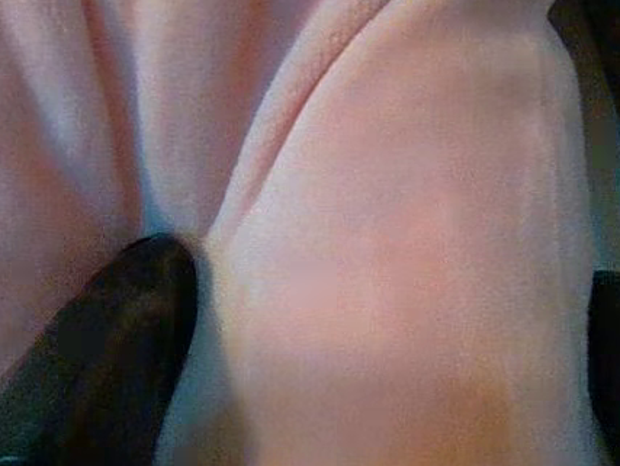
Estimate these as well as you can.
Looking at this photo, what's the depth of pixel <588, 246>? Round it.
3 inches
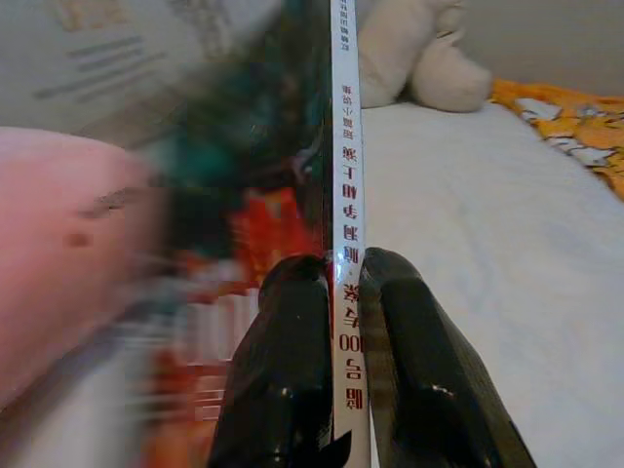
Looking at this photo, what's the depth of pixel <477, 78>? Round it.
37 inches
